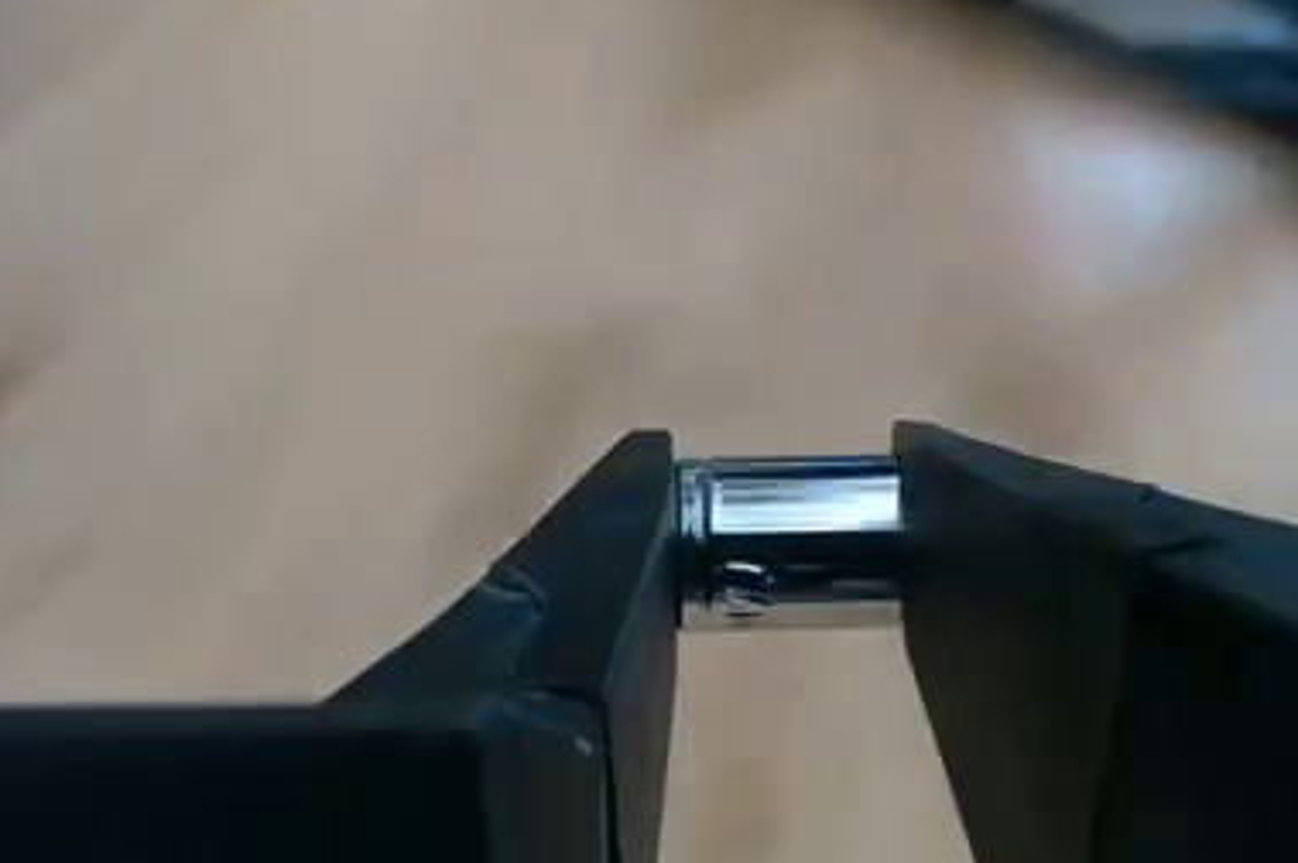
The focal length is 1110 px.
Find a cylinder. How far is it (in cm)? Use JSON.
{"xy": [789, 518], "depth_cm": 10.0}
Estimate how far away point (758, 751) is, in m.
0.258
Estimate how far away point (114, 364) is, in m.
0.268
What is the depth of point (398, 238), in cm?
33.5
